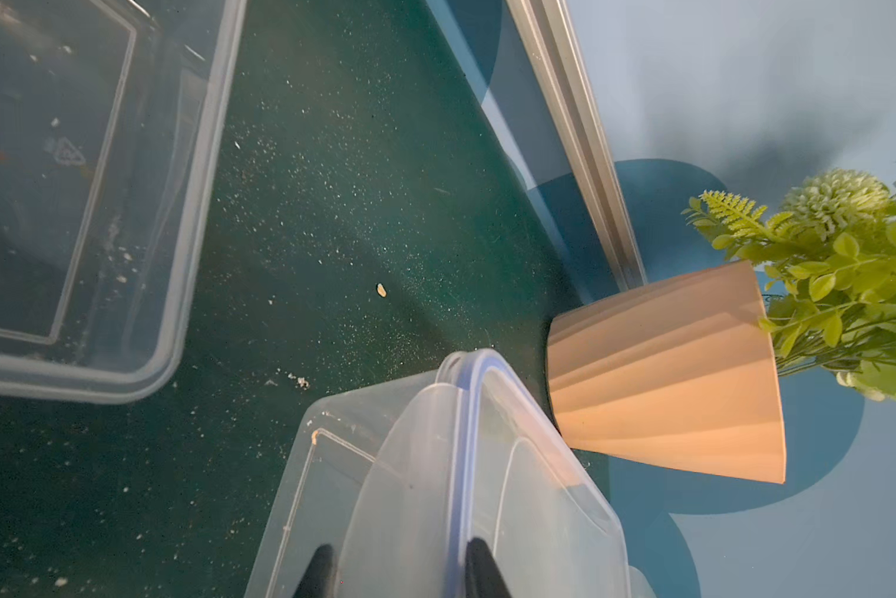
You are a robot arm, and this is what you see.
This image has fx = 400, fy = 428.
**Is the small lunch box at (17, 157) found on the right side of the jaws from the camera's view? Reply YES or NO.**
NO

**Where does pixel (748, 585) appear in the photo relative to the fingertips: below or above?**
Pixel (748, 585) appears below the fingertips in the photo.

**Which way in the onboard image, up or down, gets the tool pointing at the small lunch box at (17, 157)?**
Up, as the camera sees it.

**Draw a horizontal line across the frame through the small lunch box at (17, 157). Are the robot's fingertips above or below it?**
In the frame, the robot's fingertips are below the small lunch box at (17, 157).

